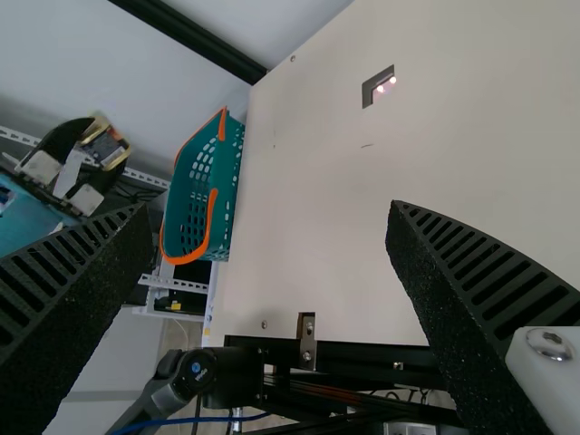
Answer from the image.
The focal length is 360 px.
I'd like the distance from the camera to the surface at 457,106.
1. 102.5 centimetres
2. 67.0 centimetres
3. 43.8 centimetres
3
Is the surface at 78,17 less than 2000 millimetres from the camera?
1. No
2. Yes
2
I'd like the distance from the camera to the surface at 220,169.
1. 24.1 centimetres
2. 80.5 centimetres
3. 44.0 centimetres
2
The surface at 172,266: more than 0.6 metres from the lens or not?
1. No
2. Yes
2
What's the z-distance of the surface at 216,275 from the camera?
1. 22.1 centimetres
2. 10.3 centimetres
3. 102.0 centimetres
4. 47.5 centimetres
3
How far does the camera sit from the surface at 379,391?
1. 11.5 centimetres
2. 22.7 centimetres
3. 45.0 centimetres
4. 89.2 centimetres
3
